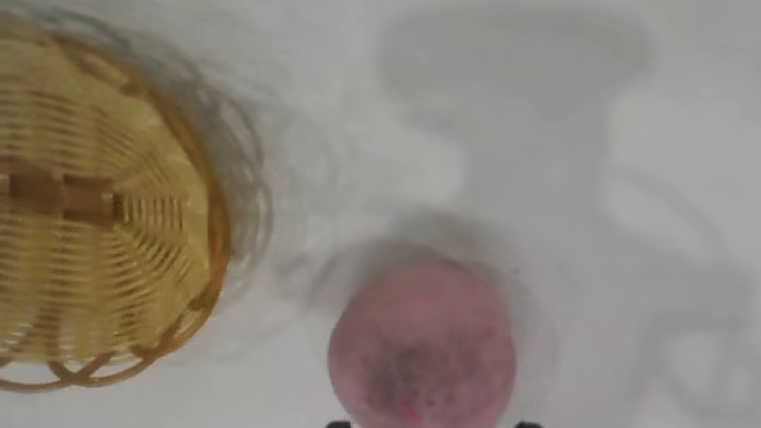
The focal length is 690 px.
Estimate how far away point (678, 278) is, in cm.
23.1
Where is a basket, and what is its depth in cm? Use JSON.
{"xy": [95, 212], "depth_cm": 23.8}
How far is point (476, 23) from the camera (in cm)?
21.9
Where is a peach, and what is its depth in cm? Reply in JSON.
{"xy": [421, 354], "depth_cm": 20.7}
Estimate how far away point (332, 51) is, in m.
0.225
